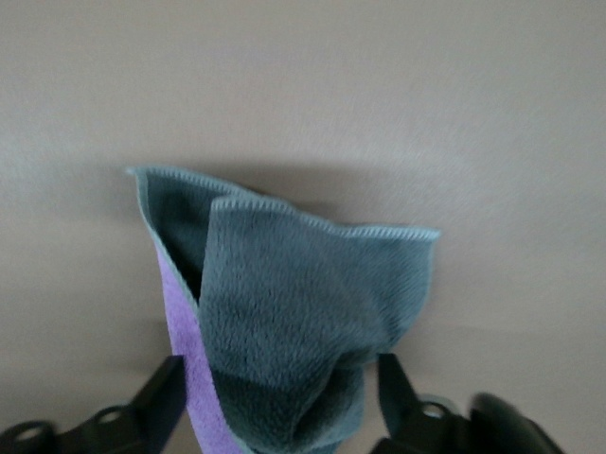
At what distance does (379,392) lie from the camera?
0.144m

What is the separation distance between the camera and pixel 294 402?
5.12 inches

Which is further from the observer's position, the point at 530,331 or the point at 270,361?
the point at 530,331

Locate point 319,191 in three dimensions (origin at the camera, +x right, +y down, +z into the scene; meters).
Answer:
(0.007, -0.018, 0.182)

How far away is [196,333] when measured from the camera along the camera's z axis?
0.168 m

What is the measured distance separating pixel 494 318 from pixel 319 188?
0.111m

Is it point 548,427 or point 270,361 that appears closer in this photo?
point 270,361

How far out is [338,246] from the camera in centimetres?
17.1

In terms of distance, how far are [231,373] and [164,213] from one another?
8.5cm

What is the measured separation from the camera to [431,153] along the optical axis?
178 millimetres

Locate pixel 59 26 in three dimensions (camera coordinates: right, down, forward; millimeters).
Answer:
(-121, -100, 178)

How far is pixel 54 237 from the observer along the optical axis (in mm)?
189

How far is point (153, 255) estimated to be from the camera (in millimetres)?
192

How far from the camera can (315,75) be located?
176mm

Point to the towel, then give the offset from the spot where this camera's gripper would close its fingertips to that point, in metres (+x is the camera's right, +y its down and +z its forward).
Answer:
(294,312), offset (0.007, -0.028, -0.026)

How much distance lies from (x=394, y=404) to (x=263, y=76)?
15.2 cm

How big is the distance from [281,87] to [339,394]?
5.55 inches

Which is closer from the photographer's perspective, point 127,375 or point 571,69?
point 571,69
